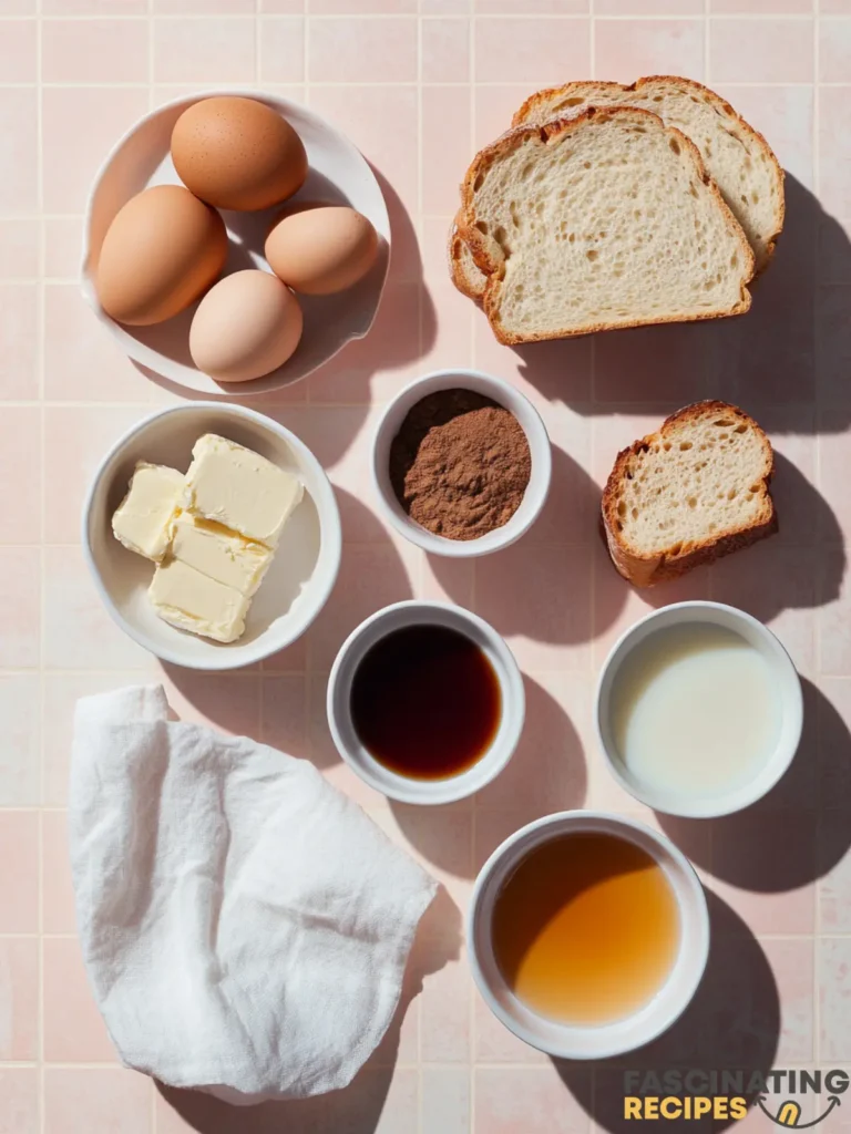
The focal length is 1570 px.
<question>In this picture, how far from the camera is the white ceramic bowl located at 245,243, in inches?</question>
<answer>That's 27.8 in.</answer>
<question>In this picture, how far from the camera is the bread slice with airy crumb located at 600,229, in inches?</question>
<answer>That's 27.1 in.</answer>
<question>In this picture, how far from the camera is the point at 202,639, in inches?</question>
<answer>That's 27.1 in.</answer>
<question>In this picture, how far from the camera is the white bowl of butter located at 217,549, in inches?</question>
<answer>That's 26.6 in.</answer>
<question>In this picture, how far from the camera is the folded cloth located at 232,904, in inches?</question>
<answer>That's 27.8 in.</answer>
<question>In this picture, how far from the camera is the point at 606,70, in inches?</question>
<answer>That's 28.3 in.</answer>
